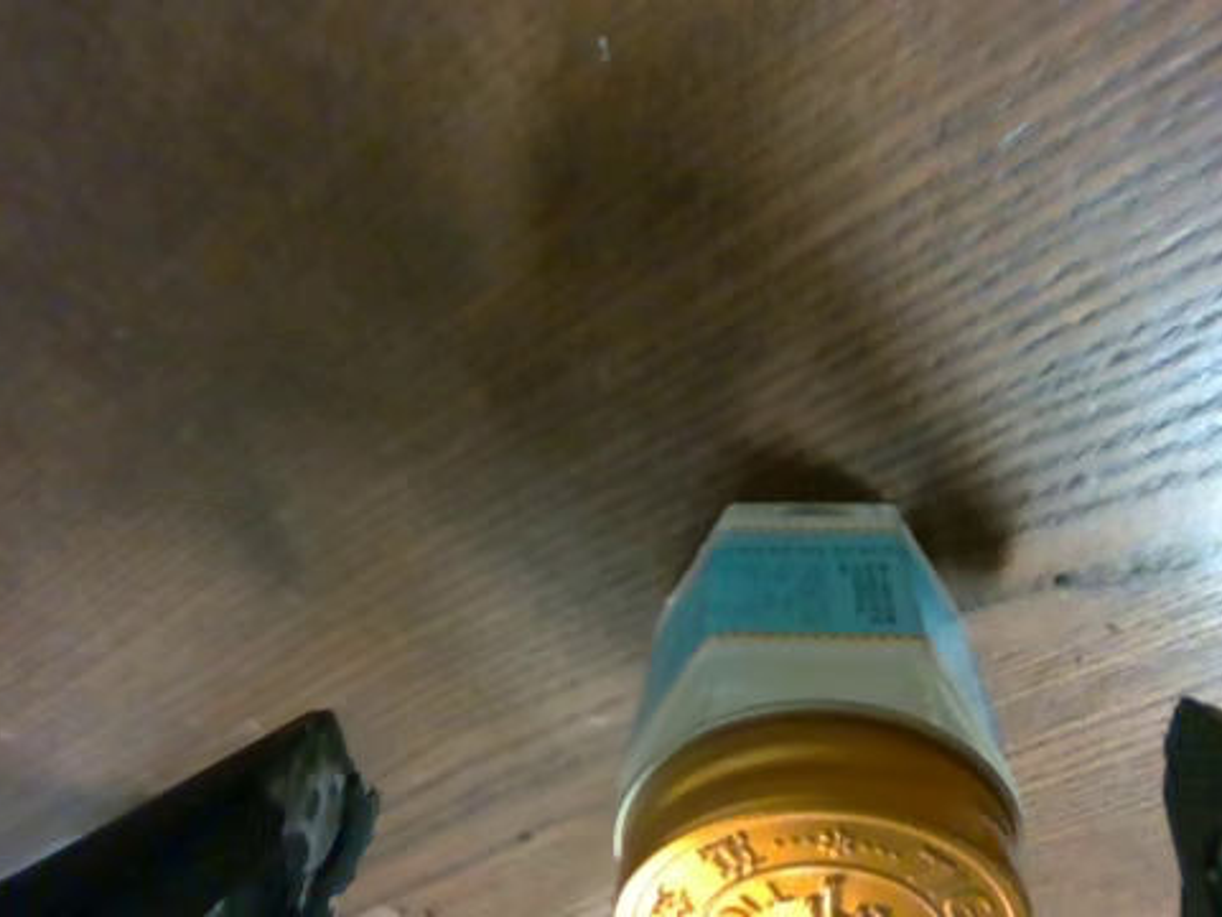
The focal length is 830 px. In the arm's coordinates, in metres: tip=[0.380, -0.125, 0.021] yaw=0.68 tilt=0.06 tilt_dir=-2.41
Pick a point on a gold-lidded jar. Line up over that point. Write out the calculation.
Gold-lidded jar: pixel (810, 742)
Spot straight below the gripper: (738, 602)
Gap right in the picture ≈ 0.009 m
Gap up in the picture ≈ 0.017 m, after correcting for the viewing angle (in raw pixels, the point is below the landing spot)
Picture right, in the arm's axes = (cos(yaw), sin(yaw)) = (cos(0.68), sin(0.68)) = (0.778, 0.629)
Picture up, in the arm's axes = (-sin(yaw), cos(yaw)) = (-0.629, 0.778)
Move = gap right × picture right + gap up × picture up = 0.009 × (0.778, 0.629) + 0.017 × (-0.629, 0.778) = (-0.004, 0.019) m
Goal = tip + move = (0.380, -0.125) + (-0.004, 0.019) = (0.376, -0.106) m
Distance to move = √((-0.004)² + 0.019²) = 0.019 m
Already lined up (within 0.02 m)? 0.019 < 0.02, so yes
